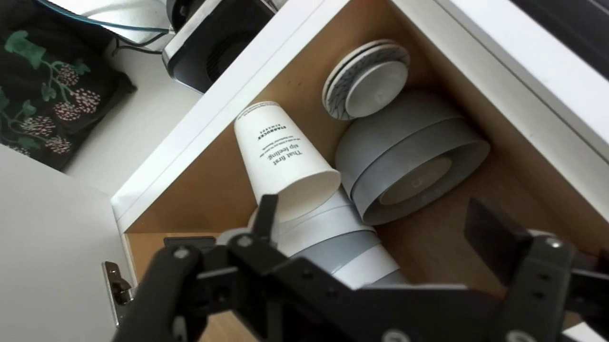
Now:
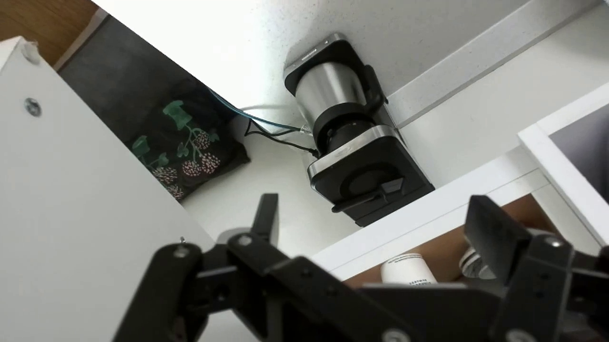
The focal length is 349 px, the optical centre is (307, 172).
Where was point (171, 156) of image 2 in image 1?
[36, 102]
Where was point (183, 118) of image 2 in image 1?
[34, 52]
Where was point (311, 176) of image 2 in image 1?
[166, 65]
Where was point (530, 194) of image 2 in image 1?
out of view
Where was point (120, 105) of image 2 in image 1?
out of view
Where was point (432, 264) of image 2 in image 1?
[296, 114]
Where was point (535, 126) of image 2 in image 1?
out of view
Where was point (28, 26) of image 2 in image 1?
out of view
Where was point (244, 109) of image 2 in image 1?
[89, 14]
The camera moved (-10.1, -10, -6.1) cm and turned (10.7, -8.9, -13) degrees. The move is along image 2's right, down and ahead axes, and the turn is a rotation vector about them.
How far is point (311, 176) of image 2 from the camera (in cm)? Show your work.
In image 1: (166, 65)
Lens distortion: small
Corrected for the turn = (166, 65) rotated by (-10.7, 8.9, 13) degrees = (248, 115)
Parallax in x = 248 − 311 = -63 px
Pixels from centre = 248 − 307 = -59 px
Depth = (focal length × move right − pixels from centre × move ahead) / parallax = (349 × (-10.1) − (-59) × (-6.1)) / (-63) = (-3524.9 − 359.9) / (-63) = -3884.8 / (-63) = 61.7 cm
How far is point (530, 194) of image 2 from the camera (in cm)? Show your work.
In image 1: out of view, so can't triangulate
Depth ≈ 34.7 cm
